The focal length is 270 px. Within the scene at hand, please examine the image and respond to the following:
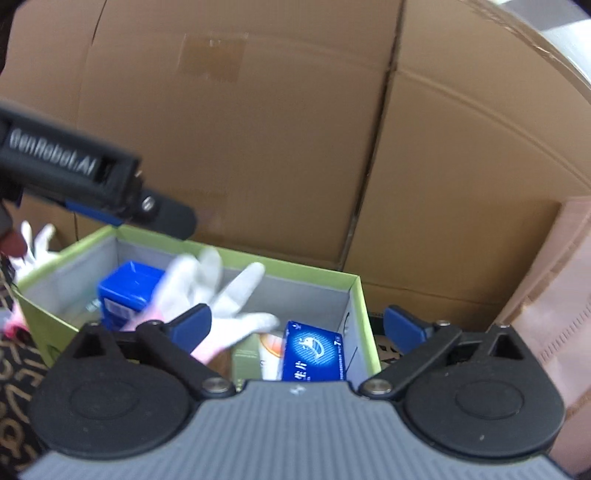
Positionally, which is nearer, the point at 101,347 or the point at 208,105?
the point at 101,347

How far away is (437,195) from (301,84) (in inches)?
6.58

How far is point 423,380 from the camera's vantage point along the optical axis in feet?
0.19

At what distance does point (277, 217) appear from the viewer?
26.7 centimetres

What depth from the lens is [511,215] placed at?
0.830 feet

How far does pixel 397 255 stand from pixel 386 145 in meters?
0.11

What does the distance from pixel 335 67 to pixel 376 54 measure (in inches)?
1.66

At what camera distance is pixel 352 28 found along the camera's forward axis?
0.20m

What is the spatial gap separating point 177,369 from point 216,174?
0.22 m

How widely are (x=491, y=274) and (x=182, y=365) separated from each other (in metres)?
0.34

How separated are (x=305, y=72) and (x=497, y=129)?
20.6 cm

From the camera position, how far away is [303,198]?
0.26 m

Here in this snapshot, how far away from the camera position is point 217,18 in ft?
0.64

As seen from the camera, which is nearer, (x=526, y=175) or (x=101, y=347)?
(x=101, y=347)

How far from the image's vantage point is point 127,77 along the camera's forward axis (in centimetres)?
21.0

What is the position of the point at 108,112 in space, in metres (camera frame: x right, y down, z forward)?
(-0.203, -0.142, 0.222)

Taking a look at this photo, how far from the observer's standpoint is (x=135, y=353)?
0.08m

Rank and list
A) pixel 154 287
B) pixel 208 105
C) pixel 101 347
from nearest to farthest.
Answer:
pixel 101 347 → pixel 154 287 → pixel 208 105

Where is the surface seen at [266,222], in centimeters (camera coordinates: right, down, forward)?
(-3.1, -2.1, 26.9)

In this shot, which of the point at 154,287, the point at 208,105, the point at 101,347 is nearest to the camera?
the point at 101,347

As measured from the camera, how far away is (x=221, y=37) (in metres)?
0.20

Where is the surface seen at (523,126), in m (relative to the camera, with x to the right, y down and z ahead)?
(0.253, -0.133, 0.216)
